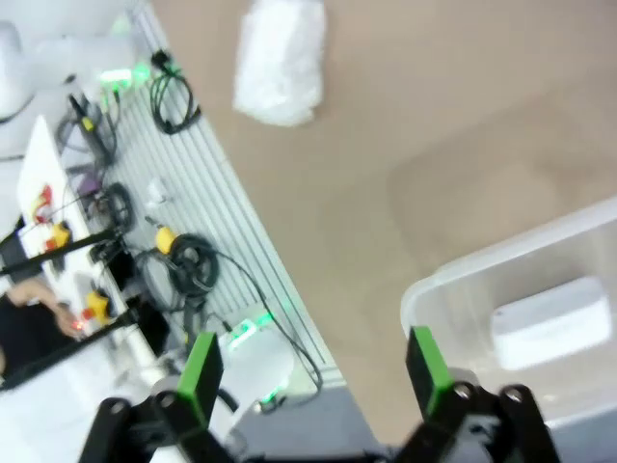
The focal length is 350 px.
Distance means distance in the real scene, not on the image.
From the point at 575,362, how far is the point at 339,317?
0.334m

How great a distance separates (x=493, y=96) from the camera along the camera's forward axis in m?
0.313

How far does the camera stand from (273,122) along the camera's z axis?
383 mm

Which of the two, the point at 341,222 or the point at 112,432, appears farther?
the point at 341,222

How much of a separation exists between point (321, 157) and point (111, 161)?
70.8cm

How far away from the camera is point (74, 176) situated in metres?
1.019

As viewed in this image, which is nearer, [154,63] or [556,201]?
[556,201]

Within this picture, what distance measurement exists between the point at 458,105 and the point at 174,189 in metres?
0.651

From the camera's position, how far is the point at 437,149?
0.362 meters

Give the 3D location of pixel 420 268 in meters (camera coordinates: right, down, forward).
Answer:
(0.137, 0.036, 0.416)

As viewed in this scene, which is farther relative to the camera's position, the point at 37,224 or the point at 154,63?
the point at 37,224

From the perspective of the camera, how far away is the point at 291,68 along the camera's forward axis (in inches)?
13.27

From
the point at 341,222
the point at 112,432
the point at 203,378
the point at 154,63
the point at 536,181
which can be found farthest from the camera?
the point at 154,63

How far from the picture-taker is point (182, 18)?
0.461 metres

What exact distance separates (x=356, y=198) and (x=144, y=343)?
798 millimetres

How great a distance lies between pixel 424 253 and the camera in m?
0.408

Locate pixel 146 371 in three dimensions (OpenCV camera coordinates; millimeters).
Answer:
(-494, 401, 937)

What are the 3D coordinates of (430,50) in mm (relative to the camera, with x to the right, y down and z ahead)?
(131, -203, 326)

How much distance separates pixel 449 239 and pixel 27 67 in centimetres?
81.5

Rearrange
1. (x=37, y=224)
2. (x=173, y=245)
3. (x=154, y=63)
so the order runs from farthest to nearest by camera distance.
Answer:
1. (x=37, y=224)
2. (x=173, y=245)
3. (x=154, y=63)

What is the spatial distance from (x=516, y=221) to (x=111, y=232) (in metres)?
0.944

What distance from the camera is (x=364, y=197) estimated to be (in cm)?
42.3

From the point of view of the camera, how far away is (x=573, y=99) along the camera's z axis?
0.269m
